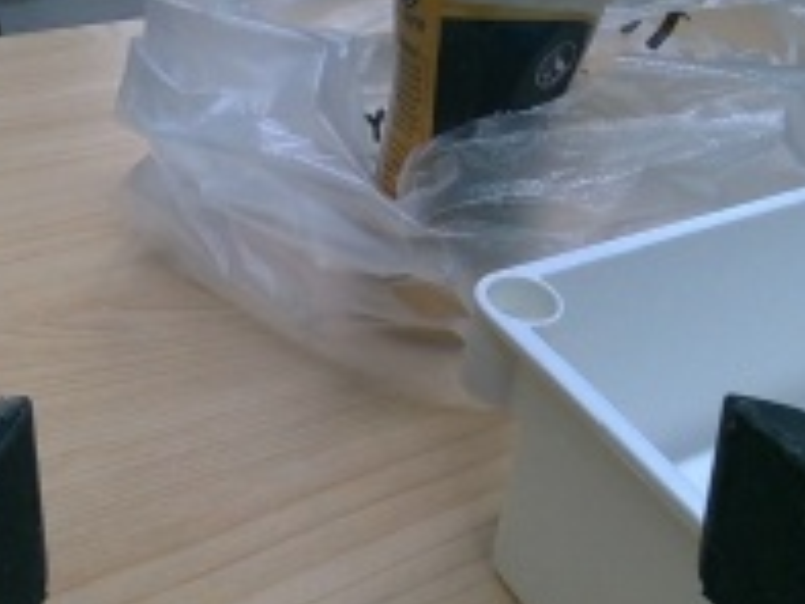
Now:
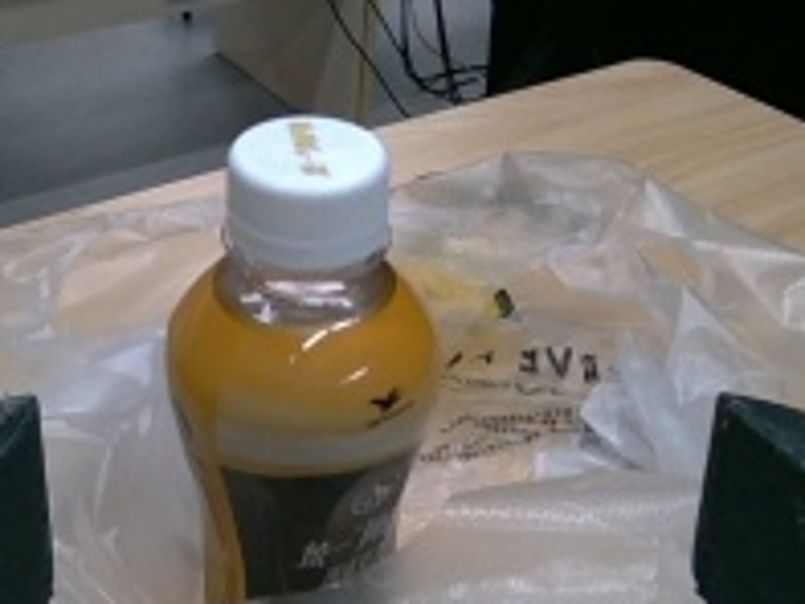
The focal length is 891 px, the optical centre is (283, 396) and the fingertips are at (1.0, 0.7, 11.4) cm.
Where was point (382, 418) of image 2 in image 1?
out of view
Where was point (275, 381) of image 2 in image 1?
out of view
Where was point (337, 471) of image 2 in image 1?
[540, 18]
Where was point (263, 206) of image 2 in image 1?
out of view
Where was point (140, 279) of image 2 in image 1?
[304, 7]
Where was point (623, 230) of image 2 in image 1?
out of view
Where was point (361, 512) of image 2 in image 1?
[541, 85]
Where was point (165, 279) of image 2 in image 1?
[324, 10]
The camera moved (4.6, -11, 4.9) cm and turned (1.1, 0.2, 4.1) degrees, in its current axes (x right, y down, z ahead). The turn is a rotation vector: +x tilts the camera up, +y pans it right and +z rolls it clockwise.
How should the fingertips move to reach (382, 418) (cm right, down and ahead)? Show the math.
Match in image 1: out of view, so can't triangulate
Depth by eye ≈ 17.2 cm
Right of the camera = (x − centre x) × depth ÷ focal length = (382 − 283) × 17.2 ÷ 891 = 1.9 cm
Down from the camera = (y − centre y) × depth ÷ focal length = (418 − 396) × 17.2 ÷ 891 = 0.4 cm
Offset = (right, down, depth) − fingertips = (1.9, 0.4, 17.2) − (1.0, 0.7, 11.4) = (0.9, -0.3, 5.8) cm
Would the fingertips close on that exact spot? no
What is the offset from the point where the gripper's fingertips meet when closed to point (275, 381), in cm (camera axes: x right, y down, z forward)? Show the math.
Match in image 1: out of view, so can't triangulate
Depth by eye ≈ 16.8 cm
Right of the camera = (x − centre x) × depth ÷ focal length = (275 − 283) × 16.8 ÷ 891 = -0.2 cm
Down from the camera = (y − centre y) × depth ÷ focal length = (381 − 396) × 16.8 ÷ 891 = -0.3 cm
Offset = (right, down, depth) − fingertips = (-0.2, -0.3, 16.8) − (1.0, 0.7, 11.4) = (-1.2, -1.0, 5.4) cm
Would the fingertips close on that exact spot? no
